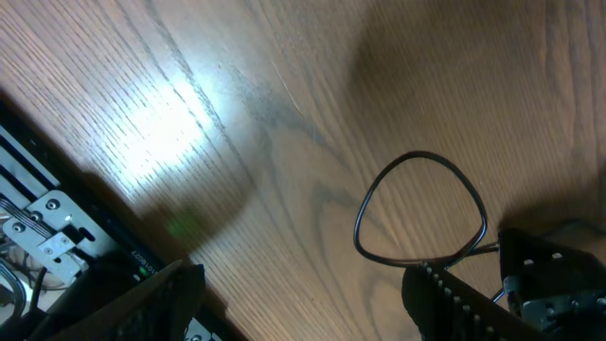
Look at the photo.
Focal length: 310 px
### Can you see whether the surface at (298,40) or the surface at (490,196) is farther from the camera?
the surface at (490,196)

### I'd like the distance from the camera to the surface at (411,251). Give it in centimeters.
31.4 cm

### Out of the surface at (510,200) and the surface at (455,19), which one is the farther away?
the surface at (510,200)

